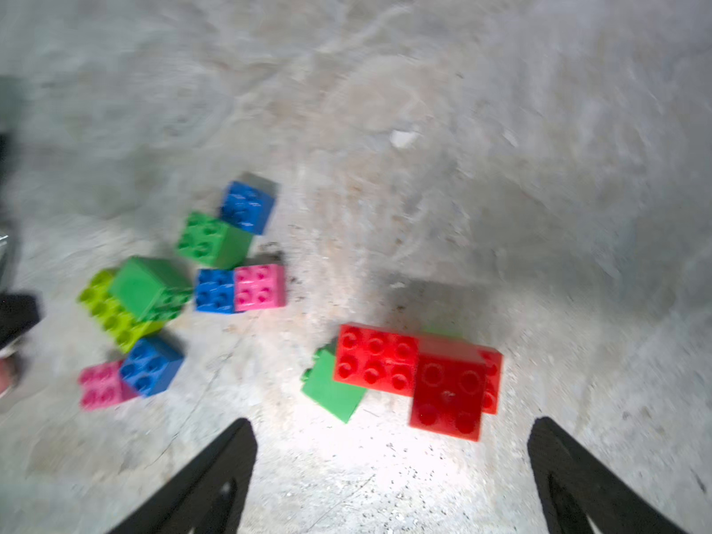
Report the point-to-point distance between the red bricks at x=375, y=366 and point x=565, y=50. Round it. About 27 centimeters, straight-line.
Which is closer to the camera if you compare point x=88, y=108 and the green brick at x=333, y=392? The nearer one is the green brick at x=333, y=392.
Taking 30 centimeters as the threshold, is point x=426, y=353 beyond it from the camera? No.
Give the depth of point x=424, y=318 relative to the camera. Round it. It's roughly 23 centimeters from the lens.
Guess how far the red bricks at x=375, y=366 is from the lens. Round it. It's about 18 centimeters away.
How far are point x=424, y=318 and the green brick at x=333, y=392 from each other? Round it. About 8 centimeters, straight-line.
